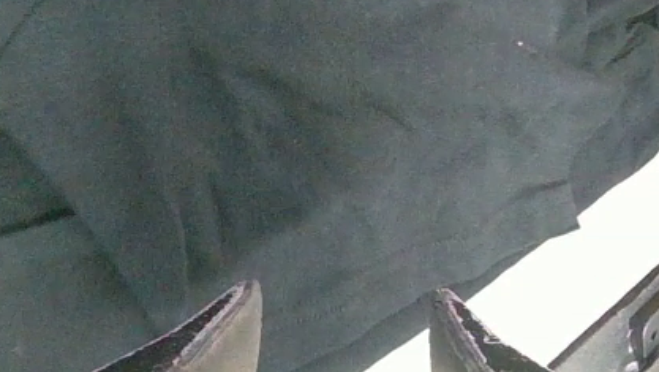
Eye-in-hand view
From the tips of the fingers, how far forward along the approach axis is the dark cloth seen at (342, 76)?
about 90 mm

